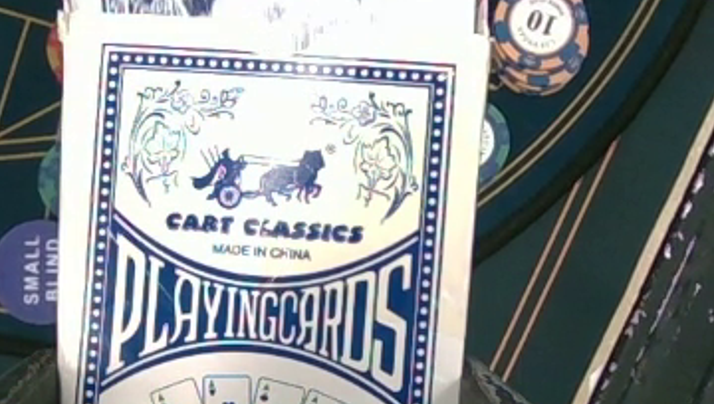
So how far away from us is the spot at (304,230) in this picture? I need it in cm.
12.9
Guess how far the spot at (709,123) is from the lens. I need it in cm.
40.1
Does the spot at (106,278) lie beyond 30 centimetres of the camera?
no
